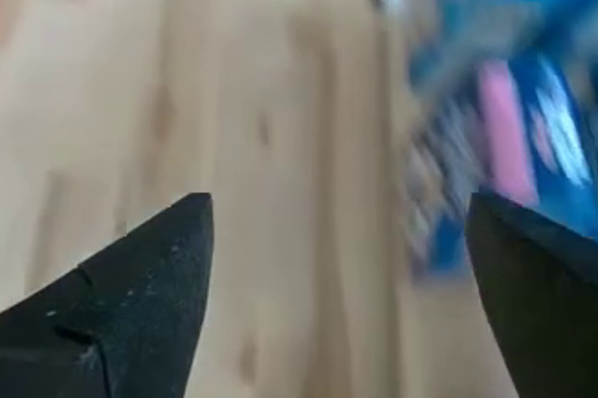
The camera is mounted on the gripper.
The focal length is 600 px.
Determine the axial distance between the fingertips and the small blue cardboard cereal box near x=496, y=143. Roughly 10.3 centimeters ahead of the tips.
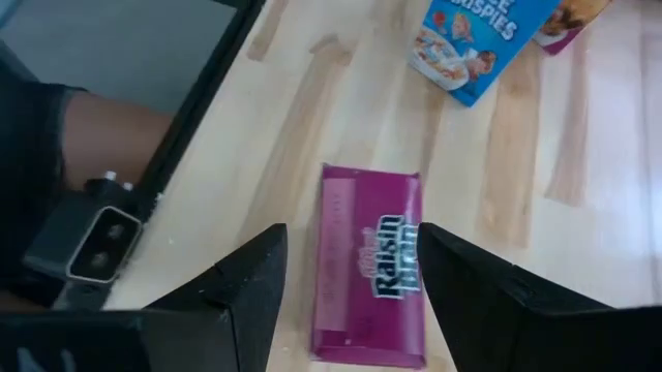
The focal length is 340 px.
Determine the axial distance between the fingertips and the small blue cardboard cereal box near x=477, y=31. Roughly 16.7 centimeters ahead of the tips.
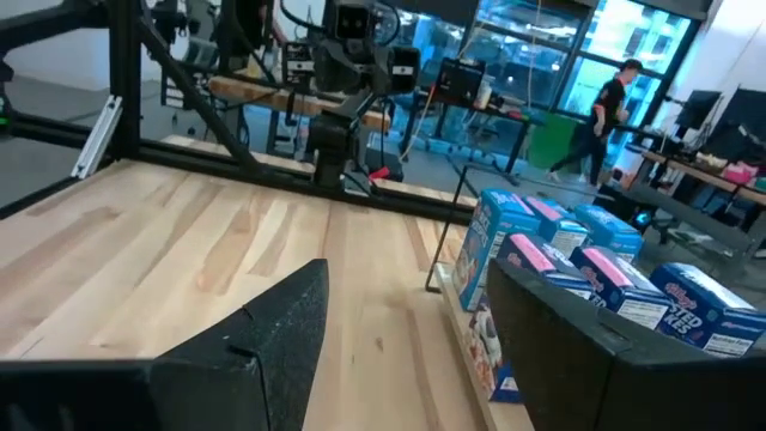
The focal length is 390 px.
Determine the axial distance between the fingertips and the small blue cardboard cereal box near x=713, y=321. Roughly 15.2 centimeters ahead of the tips.
